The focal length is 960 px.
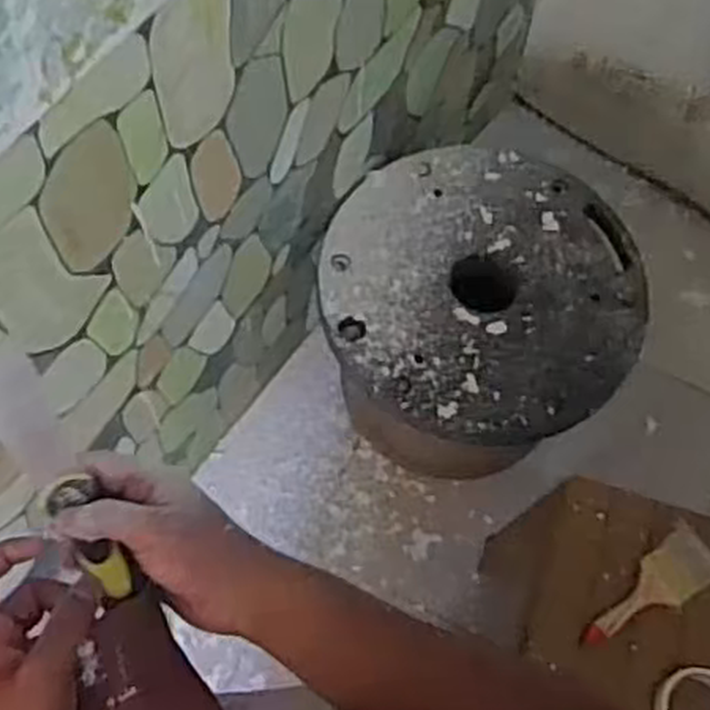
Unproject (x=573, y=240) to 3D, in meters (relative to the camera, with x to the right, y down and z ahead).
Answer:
(0.333, -0.174, 1.481)

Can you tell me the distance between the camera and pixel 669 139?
6.088ft

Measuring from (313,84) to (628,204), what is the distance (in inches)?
38.99

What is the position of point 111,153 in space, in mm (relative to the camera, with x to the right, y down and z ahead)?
(-224, -184, 889)

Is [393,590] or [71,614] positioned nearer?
[71,614]

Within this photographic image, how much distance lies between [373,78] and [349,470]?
0.664 metres

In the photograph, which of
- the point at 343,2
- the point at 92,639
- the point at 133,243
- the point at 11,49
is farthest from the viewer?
the point at 343,2

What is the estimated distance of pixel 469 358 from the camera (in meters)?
1.395

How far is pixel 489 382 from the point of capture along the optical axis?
1.377m

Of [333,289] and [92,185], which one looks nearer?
[92,185]

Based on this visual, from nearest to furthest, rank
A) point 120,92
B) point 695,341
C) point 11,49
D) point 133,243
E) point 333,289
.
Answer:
point 11,49 → point 120,92 → point 133,243 → point 333,289 → point 695,341

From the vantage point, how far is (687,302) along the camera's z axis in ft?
6.410

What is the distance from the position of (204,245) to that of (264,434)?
1.857ft

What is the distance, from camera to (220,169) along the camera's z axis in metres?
1.093

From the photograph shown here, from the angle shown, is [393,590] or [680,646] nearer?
[680,646]

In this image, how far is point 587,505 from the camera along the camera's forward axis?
1.203 m

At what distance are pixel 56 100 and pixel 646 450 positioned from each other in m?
1.311

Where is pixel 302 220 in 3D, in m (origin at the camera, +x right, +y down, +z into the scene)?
(-0.077, -0.195, 1.403)

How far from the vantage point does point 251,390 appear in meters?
1.610

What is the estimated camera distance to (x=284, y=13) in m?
1.027

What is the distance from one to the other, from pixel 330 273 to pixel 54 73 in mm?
719

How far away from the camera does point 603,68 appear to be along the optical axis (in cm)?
183.1

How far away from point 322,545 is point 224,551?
1109mm
